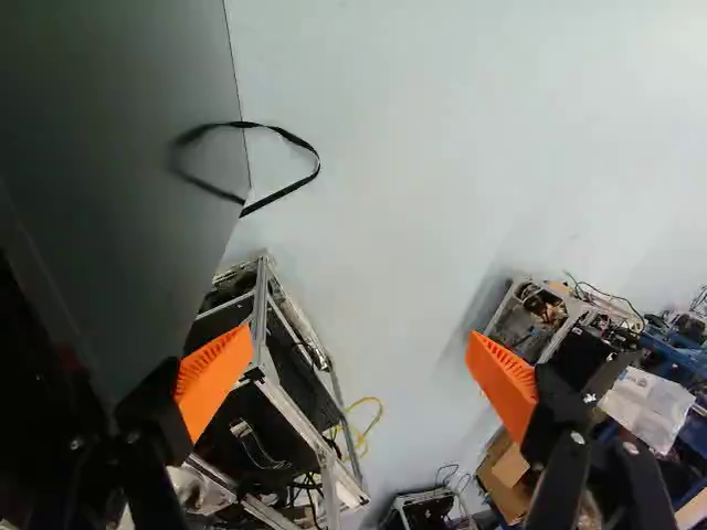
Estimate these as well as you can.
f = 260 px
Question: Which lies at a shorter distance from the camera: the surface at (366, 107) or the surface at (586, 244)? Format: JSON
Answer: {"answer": "surface at (366, 107)"}

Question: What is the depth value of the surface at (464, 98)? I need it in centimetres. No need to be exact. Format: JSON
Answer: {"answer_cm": 87}

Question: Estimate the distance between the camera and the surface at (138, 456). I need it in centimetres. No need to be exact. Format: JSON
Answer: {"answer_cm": 9}

